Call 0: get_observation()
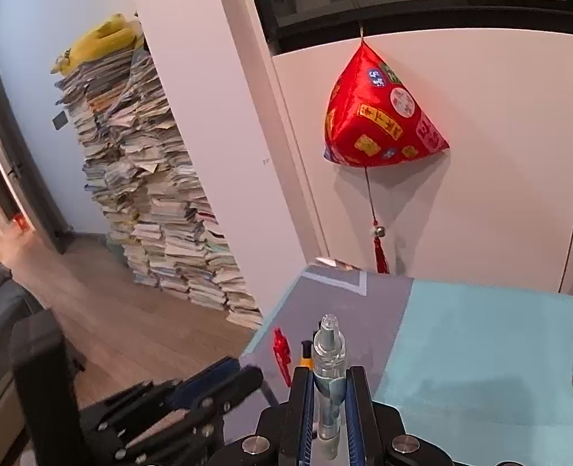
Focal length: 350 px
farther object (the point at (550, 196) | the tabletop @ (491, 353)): the point at (550, 196)
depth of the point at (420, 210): 62.5 cm
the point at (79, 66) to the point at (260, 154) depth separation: 30.4 cm
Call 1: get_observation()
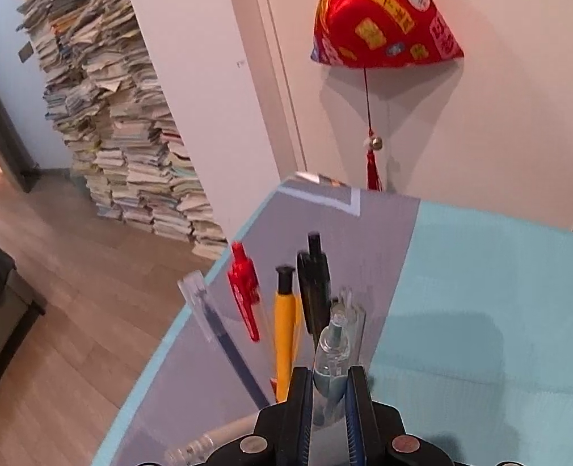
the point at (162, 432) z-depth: 23.2 cm
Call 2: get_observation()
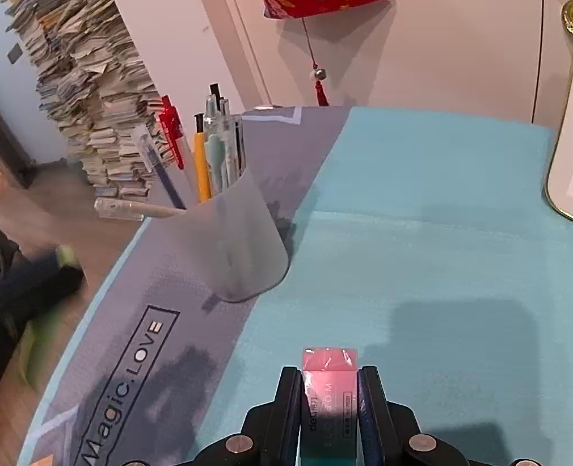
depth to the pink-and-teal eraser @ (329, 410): 10.4 cm
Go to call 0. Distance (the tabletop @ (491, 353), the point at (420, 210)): 35.8 cm
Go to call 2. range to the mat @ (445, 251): 23.6 cm
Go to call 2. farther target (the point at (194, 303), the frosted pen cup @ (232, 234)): the point at (194, 303)
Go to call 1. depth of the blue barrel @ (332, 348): 11.5 cm
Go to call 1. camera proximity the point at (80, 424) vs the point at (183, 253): the point at (80, 424)
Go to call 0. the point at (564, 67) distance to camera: 34.0 cm
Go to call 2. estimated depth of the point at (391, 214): 27.6 cm
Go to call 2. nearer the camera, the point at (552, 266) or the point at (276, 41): the point at (552, 266)
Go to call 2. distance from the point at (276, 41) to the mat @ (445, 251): 55.6 cm
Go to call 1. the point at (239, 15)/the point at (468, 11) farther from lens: the point at (239, 15)
